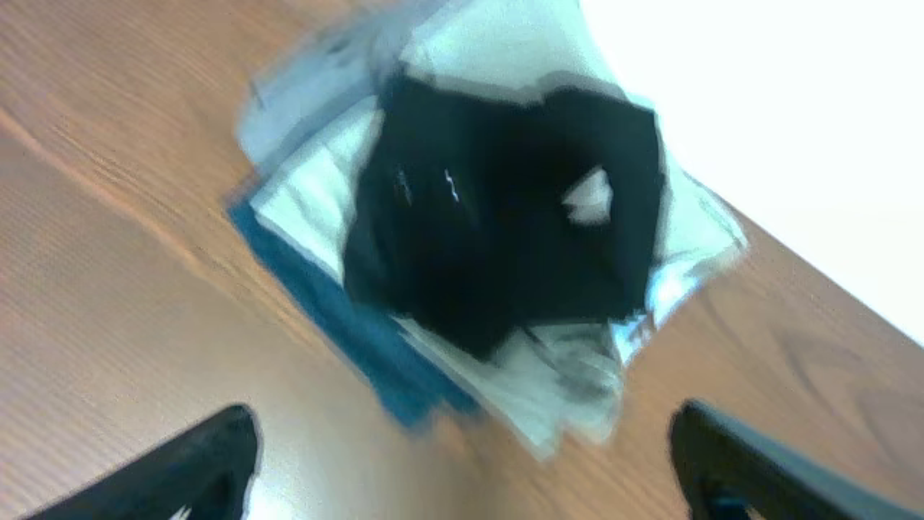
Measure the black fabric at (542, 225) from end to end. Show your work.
Actual span ≈ 19.6 cm
Endpoints: (357, 196), (652, 243)
Span in the image = √((652 - 357)² + (243 - 196)²) = 299 px
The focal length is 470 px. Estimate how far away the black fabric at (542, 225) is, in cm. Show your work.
Depth = focal length · actual span / span in the image = 470 · 19.6 / 299 = 30.8 cm
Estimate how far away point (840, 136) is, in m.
0.347
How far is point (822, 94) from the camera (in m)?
0.332
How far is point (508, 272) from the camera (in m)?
0.304
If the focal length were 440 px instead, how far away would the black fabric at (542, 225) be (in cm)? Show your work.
Depth = focal length · actual span / span in the image = 440 · 19.6 / 299 = 28.8 cm
